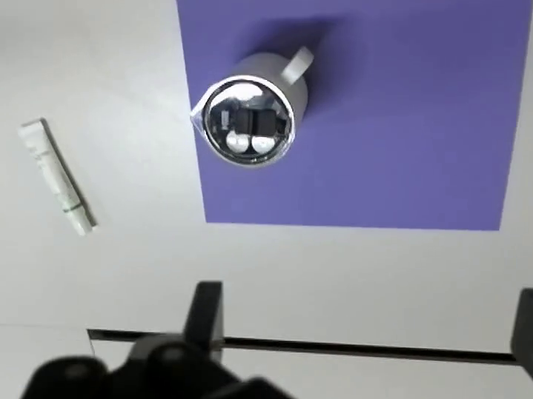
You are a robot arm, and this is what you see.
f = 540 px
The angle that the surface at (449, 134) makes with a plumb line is 88 deg.
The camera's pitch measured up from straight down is 27 deg.
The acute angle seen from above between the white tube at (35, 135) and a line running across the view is 67 deg.
